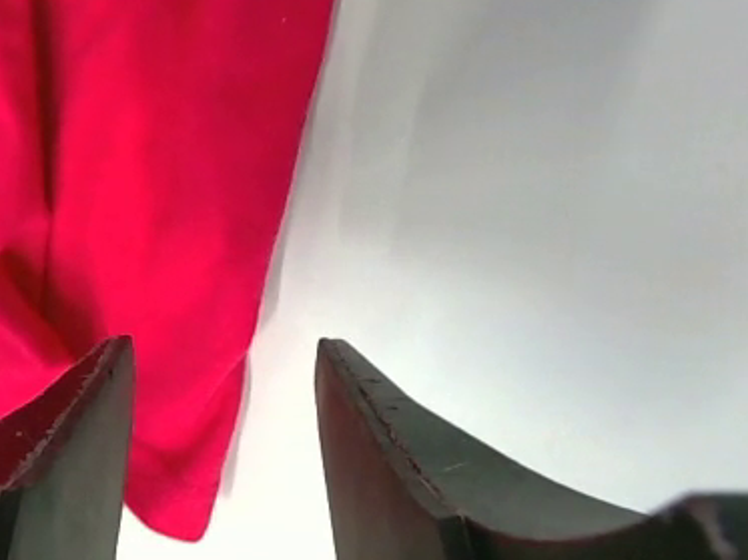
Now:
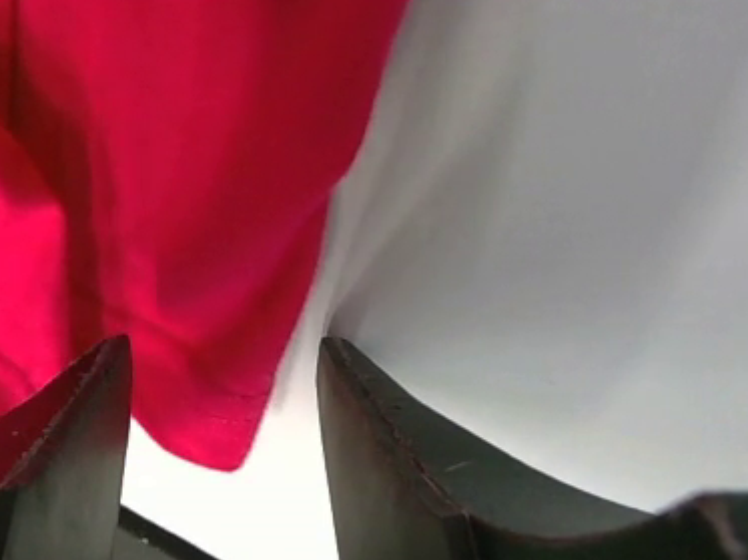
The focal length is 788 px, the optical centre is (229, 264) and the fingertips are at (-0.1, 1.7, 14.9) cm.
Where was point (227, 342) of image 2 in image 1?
[187, 450]
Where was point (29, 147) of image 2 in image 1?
[55, 327]
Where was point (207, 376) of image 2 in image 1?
[175, 474]
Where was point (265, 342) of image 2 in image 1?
[213, 450]
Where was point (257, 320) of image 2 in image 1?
[207, 435]
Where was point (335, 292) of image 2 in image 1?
[258, 415]
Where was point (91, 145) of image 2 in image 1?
[96, 321]
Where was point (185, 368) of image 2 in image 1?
[160, 468]
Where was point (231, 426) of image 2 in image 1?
[194, 508]
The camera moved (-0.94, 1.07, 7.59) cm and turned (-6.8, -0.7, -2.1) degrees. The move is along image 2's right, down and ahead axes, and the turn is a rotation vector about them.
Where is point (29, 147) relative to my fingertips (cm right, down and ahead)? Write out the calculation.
In image 1: (55, 327)
Lens distortion: small
Without the rotation = (55, 327) rotated by (6.8, 0.7, 2.1) degrees = (65, 227)
Shift in y = 227 - 147 = 80 px
Pixels from centre = 227 - 264 = -37 px
Depth = (focal length × move down - pixels from centre × move ahead) / shift = (788 × 1.07 - (-37) × 7.59) / 80 = (843.16 - (-280.83)) / 80 = 1123.99 / 80 = 14.0 cm
Right of the camera = (x - centre x) × depth / focal length = (29 - 229) × 14.0 / 788 = -3.6 cm
Down from the camera = (y - centre y) × depth / focal length = (147 - 264) × 14.0 / 788 = -2.1 cm
Offset = (right, down, depth) - fingertips = (-3.6, -2.1, 14.0) - (-0.1, 1.7, 14.9) = (-3.5, -3.8, -0.9) cm
Between the fingers? no
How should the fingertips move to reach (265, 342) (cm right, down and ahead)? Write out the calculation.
In image 1: (213, 450)
Lens distortion: small
Without the rotation = (213, 450) rotated by (6.8, 0.7, 2.1) degrees = (218, 353)
Shift in x = 218 - 265 = -47 px
Pixels from centre = 218 - 229 = -11 px
Depth = (focal length × move right - pixels from centre × move ahead) / shift = (788 × (-0.94) - (-11) × 7.59) / (-47) = (-740.72 - (-83.49)) / (-47) = -657.23 / (-47) = 14.0 cm
Right of the camera = (x - centre x) × depth / focal length = (265 - 229) × 14.0 / 788 = 0.6 cm
Down from the camera = (y - centre y) × depth / focal length = (342 - 264) × 14.0 / 788 = 1.4 cm
Offset = (right, down, depth) - fingertips = (0.6, 1.4, 14.0) - (-0.1, 1.7, 14.9) = (0.7, -0.3, -0.9) cm
Between the fingers? yes
